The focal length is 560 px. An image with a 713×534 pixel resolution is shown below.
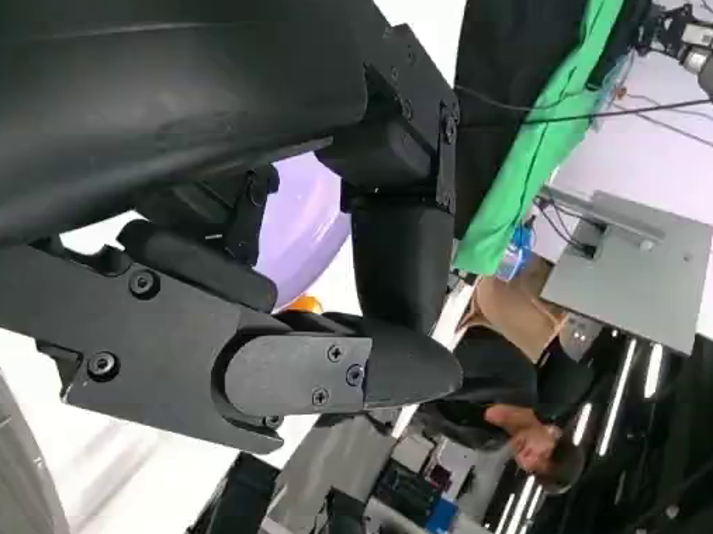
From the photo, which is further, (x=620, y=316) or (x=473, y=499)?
(x=473, y=499)

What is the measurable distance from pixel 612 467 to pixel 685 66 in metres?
5.271

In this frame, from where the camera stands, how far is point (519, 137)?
2.762ft

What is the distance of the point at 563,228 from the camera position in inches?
63.07

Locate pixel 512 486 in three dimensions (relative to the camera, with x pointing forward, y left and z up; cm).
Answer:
(602.9, -172.4, -244.5)

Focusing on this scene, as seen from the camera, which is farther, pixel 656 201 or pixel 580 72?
pixel 656 201

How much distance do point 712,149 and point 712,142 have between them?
2.5 centimetres

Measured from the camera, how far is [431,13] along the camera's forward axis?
0.484 meters

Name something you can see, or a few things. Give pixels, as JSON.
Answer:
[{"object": "seated person", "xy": [516, 416]}]

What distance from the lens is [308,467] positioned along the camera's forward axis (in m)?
3.737

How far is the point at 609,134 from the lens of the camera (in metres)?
2.061

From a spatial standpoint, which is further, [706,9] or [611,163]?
[611,163]

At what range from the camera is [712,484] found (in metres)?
4.134

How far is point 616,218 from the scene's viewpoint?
1445mm

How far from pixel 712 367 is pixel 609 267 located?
408.4 centimetres

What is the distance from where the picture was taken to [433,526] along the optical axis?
227.30 inches

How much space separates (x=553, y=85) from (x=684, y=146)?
1.478 meters

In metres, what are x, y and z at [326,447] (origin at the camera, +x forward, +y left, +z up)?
(3.932, 0.208, -1.288)
